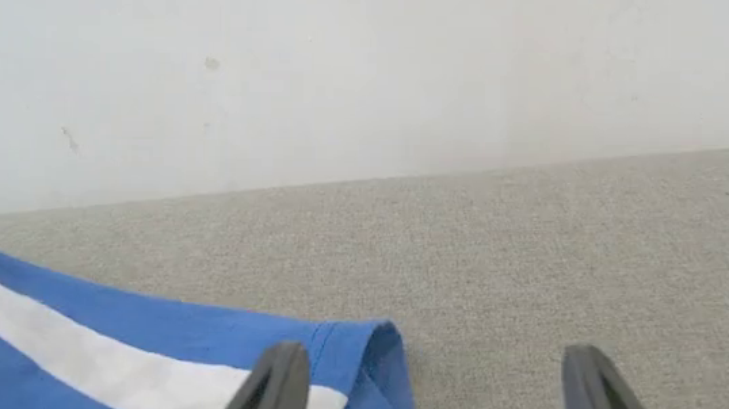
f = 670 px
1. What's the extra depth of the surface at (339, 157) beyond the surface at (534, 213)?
19.2 cm
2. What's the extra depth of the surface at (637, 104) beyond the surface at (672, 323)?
25.5 cm
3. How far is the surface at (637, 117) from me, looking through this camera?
52.7 cm
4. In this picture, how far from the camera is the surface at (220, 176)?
56.8 cm
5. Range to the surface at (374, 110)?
53.3 cm
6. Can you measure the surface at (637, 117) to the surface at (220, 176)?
34.1 cm
